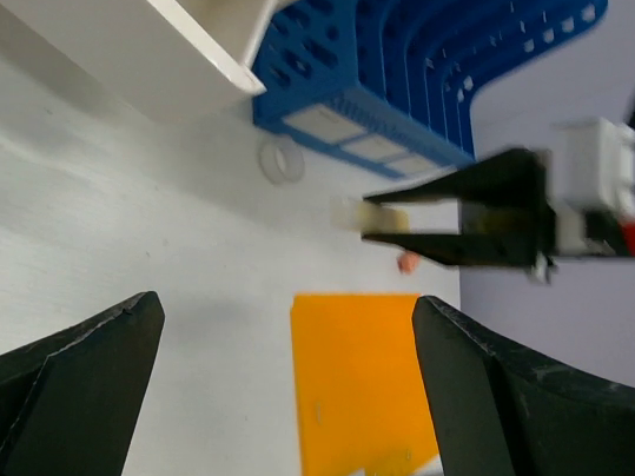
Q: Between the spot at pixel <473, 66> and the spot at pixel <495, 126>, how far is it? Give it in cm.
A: 46.8cm
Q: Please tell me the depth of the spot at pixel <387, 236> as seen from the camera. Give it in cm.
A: 33.6cm
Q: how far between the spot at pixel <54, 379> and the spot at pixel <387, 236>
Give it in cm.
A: 27.1cm
